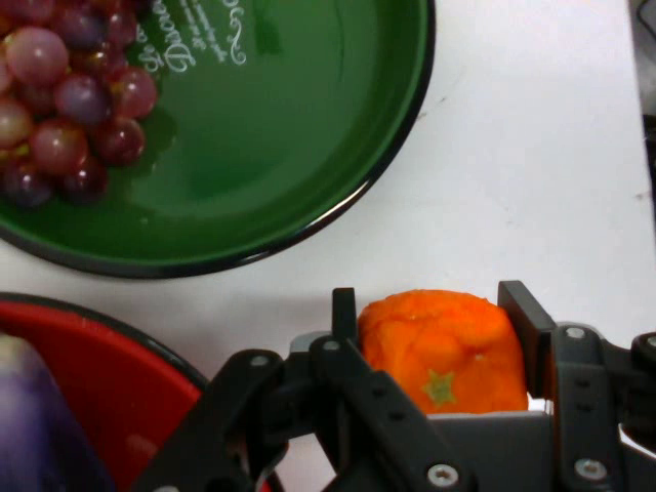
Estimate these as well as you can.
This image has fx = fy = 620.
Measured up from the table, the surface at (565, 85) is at 0.00 meters.
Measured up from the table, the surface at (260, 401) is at 0.12 meters.
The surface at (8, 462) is 0.05 meters above the table.
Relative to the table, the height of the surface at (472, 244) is 0.00 meters.
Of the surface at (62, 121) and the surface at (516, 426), the surface at (62, 121) is lower.
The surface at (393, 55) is 0.02 meters above the table.
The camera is 0.26 meters above the table.
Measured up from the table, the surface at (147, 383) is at 0.03 meters.
